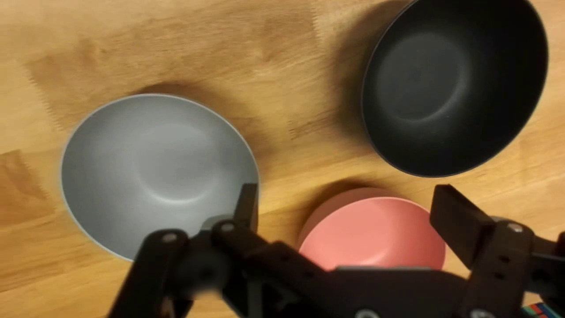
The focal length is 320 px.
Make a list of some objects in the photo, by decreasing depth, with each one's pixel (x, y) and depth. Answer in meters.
1. pink bowl: [375, 227], 0.410 m
2. black bowl: [448, 85], 0.345 m
3. gray bowl: [137, 166], 0.341 m

